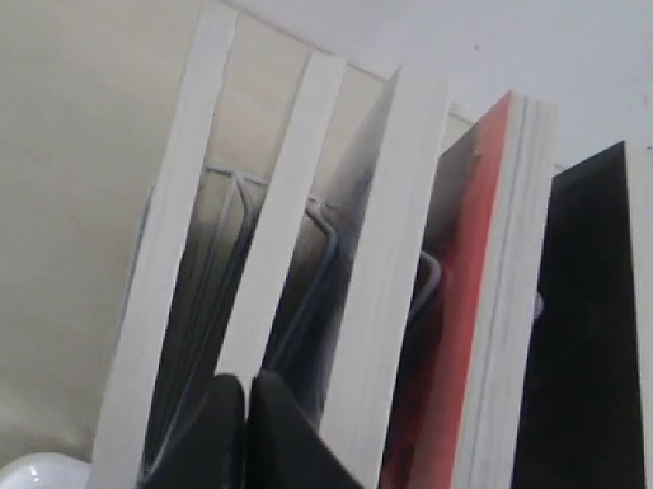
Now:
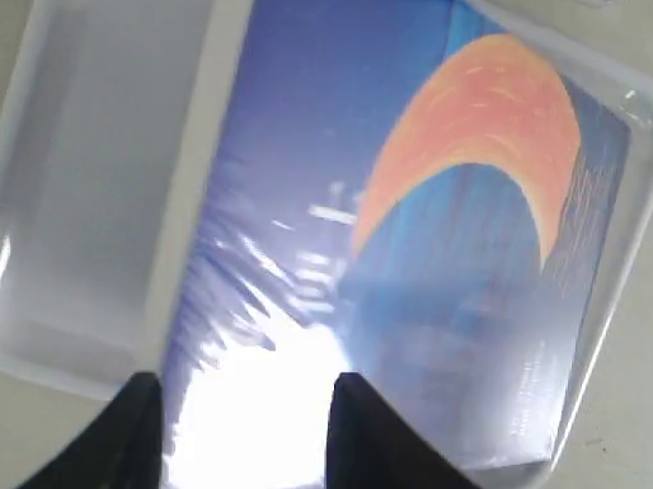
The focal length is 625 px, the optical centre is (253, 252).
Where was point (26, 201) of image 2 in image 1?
out of view
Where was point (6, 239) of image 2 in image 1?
out of view
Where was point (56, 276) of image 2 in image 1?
out of view
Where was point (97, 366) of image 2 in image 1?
out of view
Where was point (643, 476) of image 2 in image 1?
out of view
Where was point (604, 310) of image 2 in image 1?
out of view
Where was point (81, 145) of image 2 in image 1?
out of view
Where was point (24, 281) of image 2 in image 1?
out of view
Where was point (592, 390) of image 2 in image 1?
out of view
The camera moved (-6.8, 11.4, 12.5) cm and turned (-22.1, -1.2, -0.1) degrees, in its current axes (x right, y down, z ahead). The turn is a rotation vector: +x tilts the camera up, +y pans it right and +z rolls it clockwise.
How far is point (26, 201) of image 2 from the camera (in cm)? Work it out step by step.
Match in image 1: out of view, so can't triangulate
Estimated depth ≈ 23.6 cm
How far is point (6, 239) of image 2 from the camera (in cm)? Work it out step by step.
Match in image 1: out of view, so can't triangulate
Estimated depth ≈ 23.7 cm
